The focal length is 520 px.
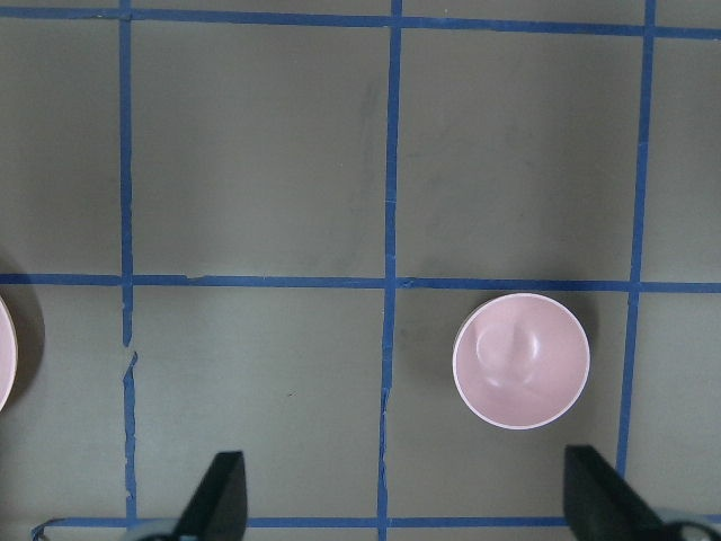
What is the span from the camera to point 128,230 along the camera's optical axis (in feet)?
1.565

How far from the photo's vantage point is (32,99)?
46.2 cm

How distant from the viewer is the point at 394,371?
1.643ft

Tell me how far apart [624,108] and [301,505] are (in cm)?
48.6

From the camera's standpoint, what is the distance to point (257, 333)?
491 millimetres

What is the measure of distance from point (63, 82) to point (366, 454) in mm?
440

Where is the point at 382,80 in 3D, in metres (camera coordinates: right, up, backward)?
(0.018, 0.173, -0.472)

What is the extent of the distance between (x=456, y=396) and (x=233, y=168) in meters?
0.300

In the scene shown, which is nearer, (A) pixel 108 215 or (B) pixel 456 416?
(A) pixel 108 215

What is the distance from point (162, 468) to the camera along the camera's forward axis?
0.501m

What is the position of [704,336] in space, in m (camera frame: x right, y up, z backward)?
(0.335, -0.063, -0.509)

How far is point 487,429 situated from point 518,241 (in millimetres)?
186

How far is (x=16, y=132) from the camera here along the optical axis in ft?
1.523

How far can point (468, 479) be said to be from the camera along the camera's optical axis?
51.5 centimetres

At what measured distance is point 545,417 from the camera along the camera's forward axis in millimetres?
464
